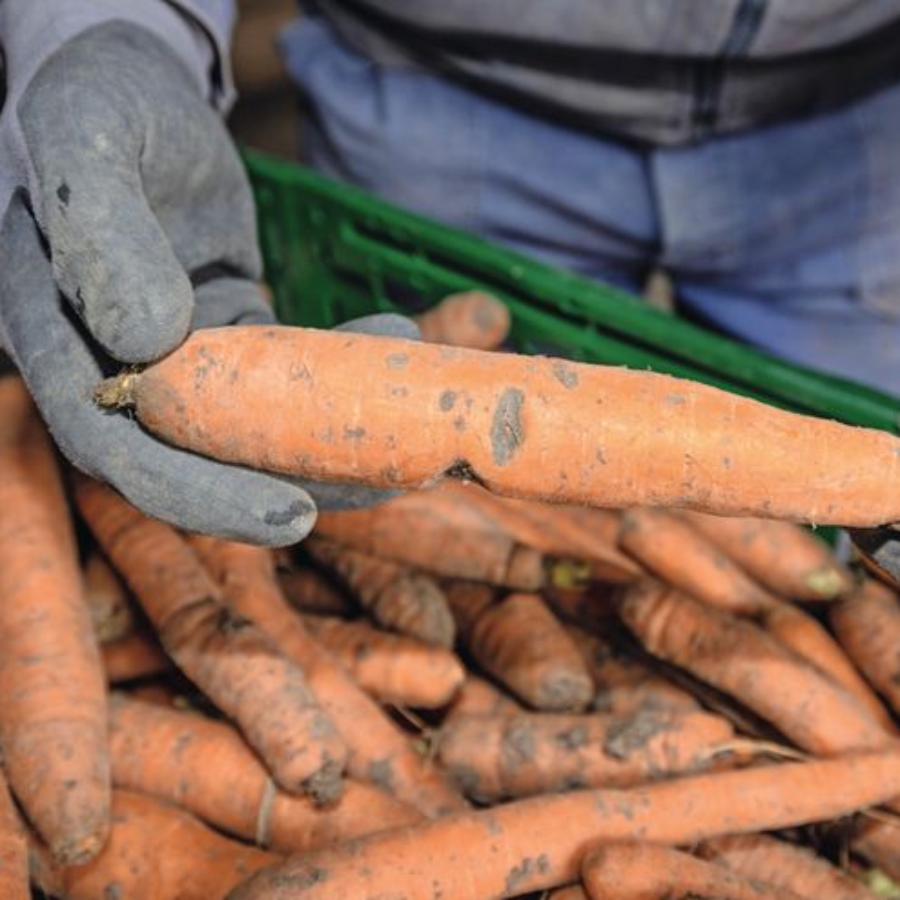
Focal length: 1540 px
The distance from the camera to the glove finger located at <115, 432> is 38.3 cm.
The gray work glove located at <130, 261> lies at roughly 36.1 cm from the camera.
